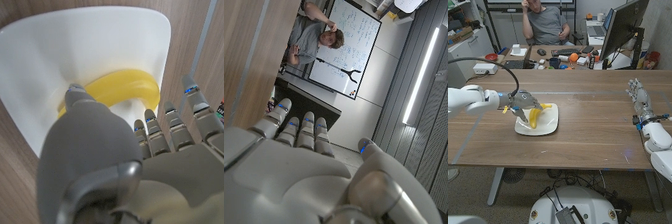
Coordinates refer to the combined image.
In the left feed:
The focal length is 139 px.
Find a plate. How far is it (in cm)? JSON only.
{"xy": [54, 49], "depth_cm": 12.7}
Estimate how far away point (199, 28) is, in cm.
25.6
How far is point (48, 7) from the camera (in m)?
0.125
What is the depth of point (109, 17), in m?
0.140
